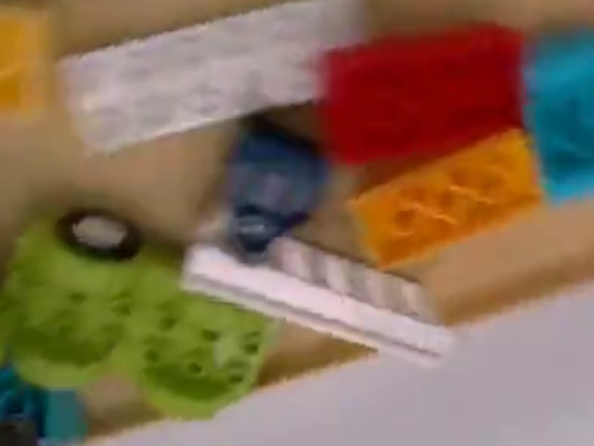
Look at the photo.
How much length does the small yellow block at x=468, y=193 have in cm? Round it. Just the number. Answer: 7
